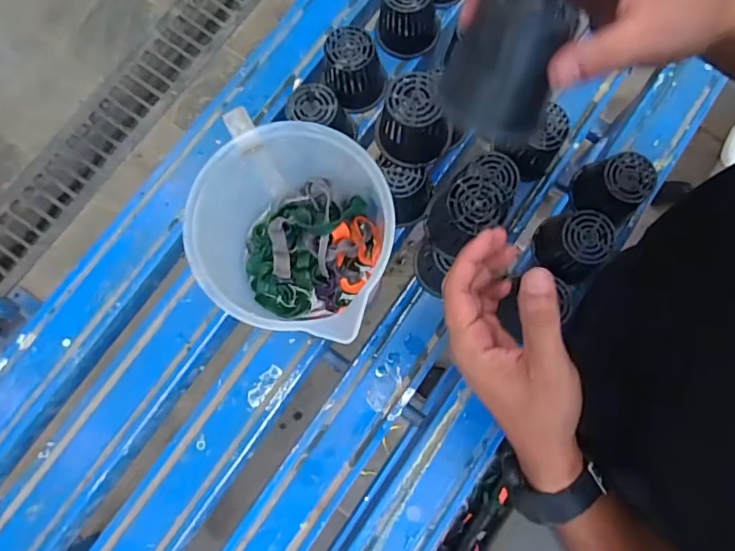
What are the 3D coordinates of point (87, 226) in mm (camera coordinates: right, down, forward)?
(-744, -132, 1359)

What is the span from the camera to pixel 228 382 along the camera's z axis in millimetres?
542

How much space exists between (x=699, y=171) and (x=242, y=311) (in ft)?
5.474

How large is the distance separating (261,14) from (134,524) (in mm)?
1479

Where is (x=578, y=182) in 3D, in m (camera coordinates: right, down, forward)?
(0.244, -0.107, 0.558)

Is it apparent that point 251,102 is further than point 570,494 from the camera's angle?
Yes

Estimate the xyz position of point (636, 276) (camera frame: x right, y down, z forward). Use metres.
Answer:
(0.233, 0.001, 0.416)

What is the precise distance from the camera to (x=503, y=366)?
304 millimetres

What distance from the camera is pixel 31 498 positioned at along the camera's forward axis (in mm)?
525

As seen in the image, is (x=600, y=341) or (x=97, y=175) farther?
(x=97, y=175)

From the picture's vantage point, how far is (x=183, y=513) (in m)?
0.516

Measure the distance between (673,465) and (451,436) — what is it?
0.695 ft

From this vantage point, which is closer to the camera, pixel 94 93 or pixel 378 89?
pixel 378 89

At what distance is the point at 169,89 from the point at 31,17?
441mm

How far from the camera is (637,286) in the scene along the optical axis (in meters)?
0.416

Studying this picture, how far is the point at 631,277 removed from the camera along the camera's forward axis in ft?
1.369

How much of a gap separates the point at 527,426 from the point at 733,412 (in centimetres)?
20.6

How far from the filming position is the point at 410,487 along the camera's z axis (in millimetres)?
516

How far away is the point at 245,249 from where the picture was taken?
446mm

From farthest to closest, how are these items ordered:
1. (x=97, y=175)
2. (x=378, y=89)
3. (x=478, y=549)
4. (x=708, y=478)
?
(x=97, y=175), (x=478, y=549), (x=378, y=89), (x=708, y=478)

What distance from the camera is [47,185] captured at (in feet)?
4.864

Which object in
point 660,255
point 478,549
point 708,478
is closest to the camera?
point 708,478

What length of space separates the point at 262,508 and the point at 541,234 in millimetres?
423
